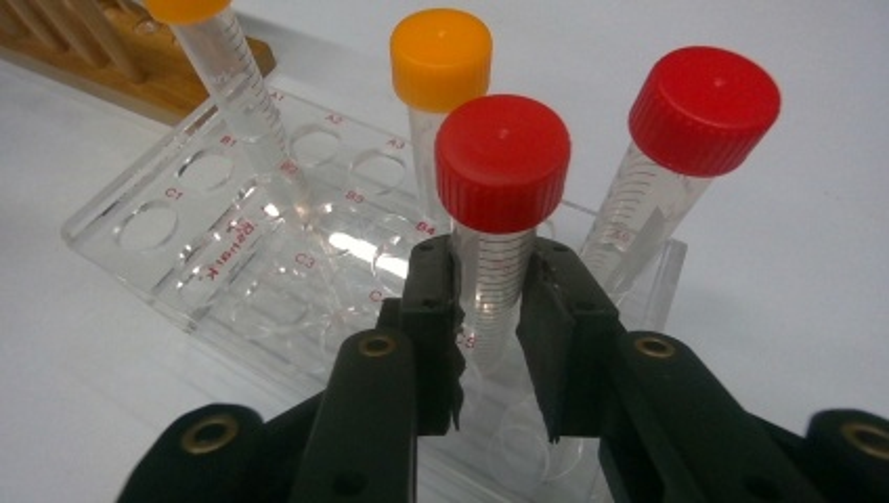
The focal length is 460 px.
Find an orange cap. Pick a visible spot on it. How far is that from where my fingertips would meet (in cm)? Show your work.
Where the fingertips would meet: at (479, 277), depth: about 11.2 cm
Orange cap: at (439, 45), depth: about 8.9 cm
Ahead = object depth - fingertip depth = 8.9 - 11.2 = -2.3 cm
Right of the fingertips: about -1.0 cm
Down from the fingertips: about -4.7 cm
Total distance = sqrt(ahead^2 + right^2 + down^2) = sqrt((-2.3)^2 + (-1.0)^2 + (-4.7)^2) = 5.3 cm
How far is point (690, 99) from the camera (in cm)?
7.2
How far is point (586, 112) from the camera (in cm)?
25.2
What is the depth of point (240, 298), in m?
0.120
